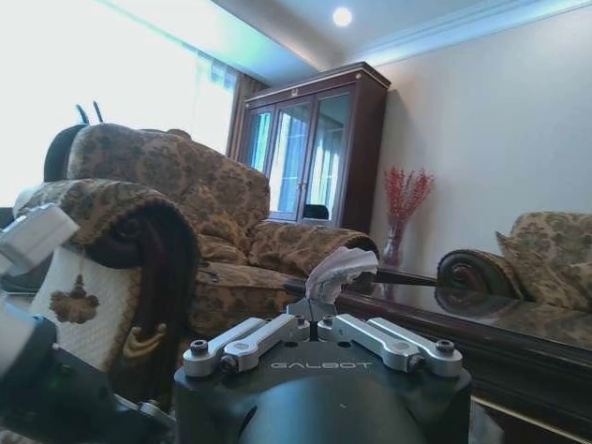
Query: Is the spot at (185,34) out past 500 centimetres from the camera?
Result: Nope.
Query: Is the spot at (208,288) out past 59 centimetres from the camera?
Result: Yep.
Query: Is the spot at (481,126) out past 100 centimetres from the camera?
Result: Yep.
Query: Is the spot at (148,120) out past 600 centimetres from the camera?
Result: Nope.
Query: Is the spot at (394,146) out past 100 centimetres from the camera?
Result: Yep.
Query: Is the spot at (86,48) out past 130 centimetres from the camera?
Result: Yep.
